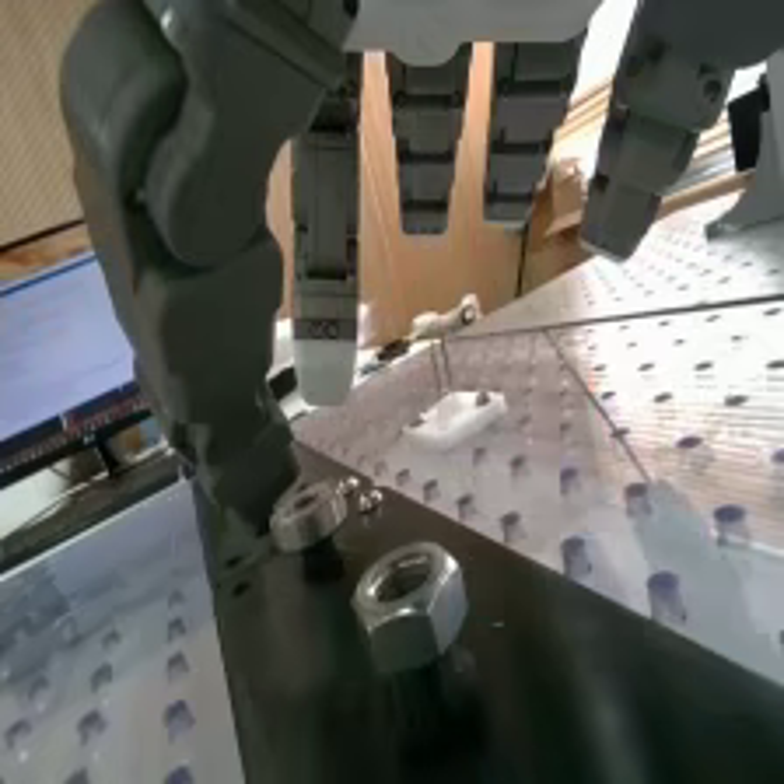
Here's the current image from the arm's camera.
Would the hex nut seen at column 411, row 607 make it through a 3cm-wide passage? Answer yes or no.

Yes.

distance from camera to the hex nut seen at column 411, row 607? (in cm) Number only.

7.9

